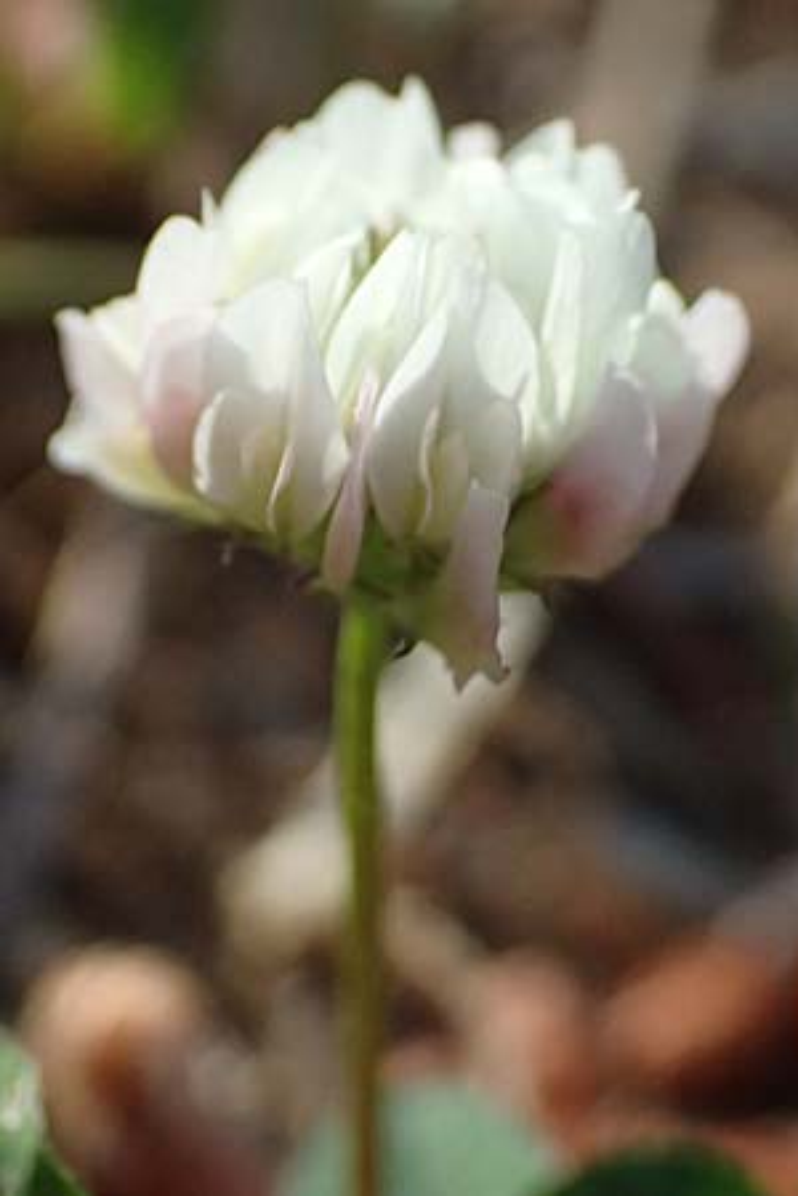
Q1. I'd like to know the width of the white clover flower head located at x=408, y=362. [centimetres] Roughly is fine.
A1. Around 2 centimetres

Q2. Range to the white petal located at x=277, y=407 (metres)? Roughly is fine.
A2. Around 0.13 metres

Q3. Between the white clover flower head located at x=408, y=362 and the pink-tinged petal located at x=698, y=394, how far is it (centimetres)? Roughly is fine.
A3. Around 1 centimetre

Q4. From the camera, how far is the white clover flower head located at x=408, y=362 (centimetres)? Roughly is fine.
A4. Around 13 centimetres

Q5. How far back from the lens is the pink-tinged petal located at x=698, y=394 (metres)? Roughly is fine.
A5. Around 0.14 metres

